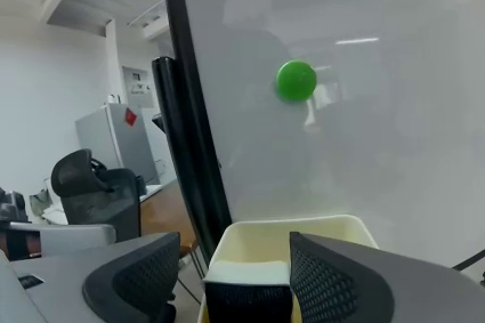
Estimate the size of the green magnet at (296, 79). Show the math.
Actual span ≈ 3.3 cm
Endpoints: (296, 59), (296, 102)
Apparent span = 102 - 59 = 43 px
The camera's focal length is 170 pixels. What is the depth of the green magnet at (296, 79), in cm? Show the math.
Depth = focal length × actual span / apparent span = 170 × 3.3 / 43 = 13.0 cm
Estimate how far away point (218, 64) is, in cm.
14.3
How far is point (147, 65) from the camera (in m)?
2.744
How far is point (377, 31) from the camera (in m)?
0.106
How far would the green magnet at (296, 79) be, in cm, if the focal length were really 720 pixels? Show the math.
Depth = focal length × actual span / apparent span = 720 × 3.3 / 43 = 55.3 cm
